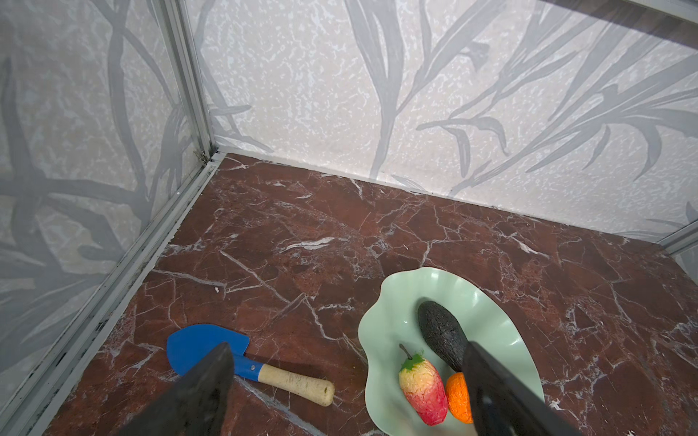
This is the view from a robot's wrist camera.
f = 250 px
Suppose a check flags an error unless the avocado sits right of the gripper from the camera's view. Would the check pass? yes
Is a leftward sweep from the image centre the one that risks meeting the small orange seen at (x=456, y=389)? no
